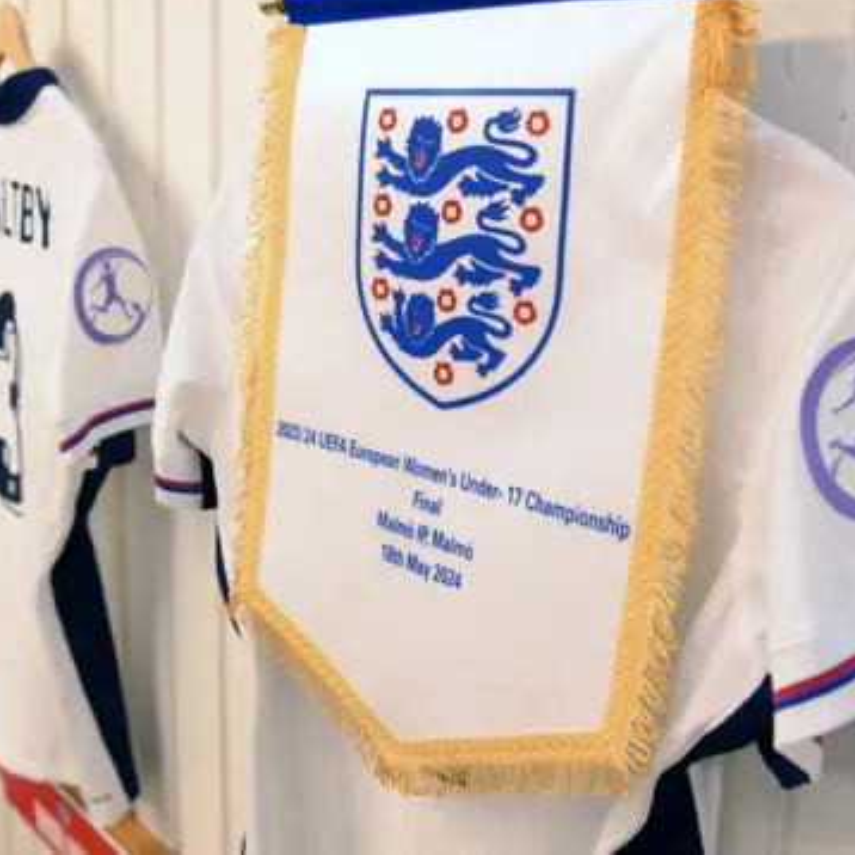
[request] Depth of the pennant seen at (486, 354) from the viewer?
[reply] I'd say 777 mm.
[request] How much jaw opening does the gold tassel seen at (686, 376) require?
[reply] About 28 mm across.
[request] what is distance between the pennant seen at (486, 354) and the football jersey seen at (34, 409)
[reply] 537 mm or so.
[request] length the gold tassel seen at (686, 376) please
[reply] close to 390 mm
